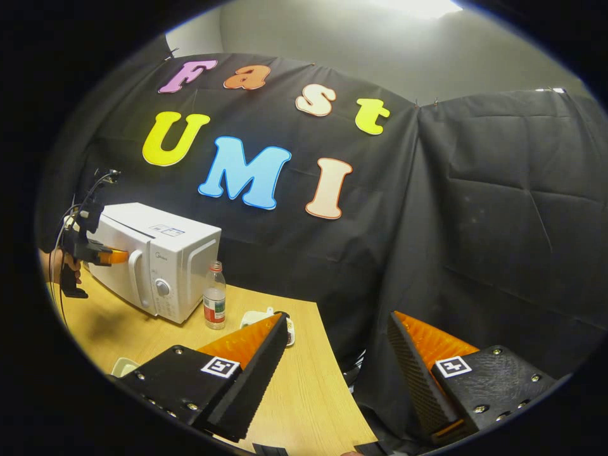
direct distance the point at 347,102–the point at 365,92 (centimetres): 16
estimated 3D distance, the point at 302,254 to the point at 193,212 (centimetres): 53
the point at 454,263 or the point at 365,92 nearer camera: point at 454,263
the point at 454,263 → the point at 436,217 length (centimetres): 21
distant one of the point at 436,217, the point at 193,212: point at 193,212
